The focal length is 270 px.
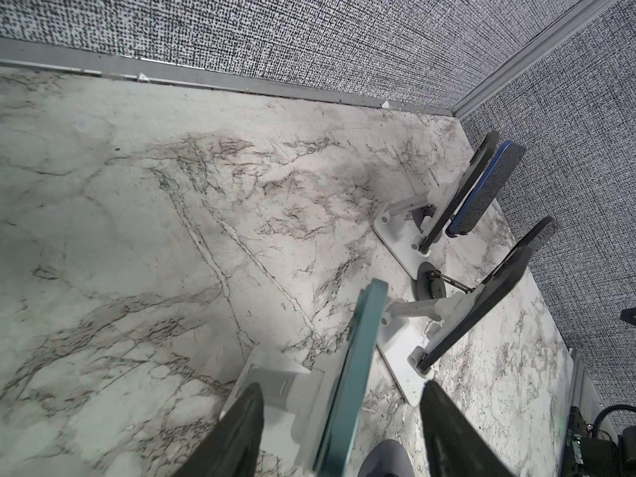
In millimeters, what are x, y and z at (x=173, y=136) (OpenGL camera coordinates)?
(-135, 90, -269)

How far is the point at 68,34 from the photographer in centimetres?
26.1

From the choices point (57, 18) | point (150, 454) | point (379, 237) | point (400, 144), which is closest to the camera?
point (150, 454)

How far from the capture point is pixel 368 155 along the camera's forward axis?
0.432 meters

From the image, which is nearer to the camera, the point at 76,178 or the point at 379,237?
the point at 76,178

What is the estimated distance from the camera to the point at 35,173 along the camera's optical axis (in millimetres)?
206

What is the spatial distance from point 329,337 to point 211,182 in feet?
0.625

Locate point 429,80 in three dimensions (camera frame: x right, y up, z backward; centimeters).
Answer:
(25.4, 33.3, -58.5)

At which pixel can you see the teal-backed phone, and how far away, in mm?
(365, 330), 97 mm

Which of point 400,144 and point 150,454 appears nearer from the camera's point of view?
point 150,454

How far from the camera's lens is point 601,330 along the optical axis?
637 mm

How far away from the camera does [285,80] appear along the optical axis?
1.339 ft

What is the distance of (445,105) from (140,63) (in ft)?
2.388

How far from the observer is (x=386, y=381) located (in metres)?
0.305

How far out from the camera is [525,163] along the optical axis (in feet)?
2.264

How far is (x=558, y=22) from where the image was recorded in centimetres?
57.3

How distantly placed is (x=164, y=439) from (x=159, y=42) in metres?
0.340

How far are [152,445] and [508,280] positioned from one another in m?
0.272
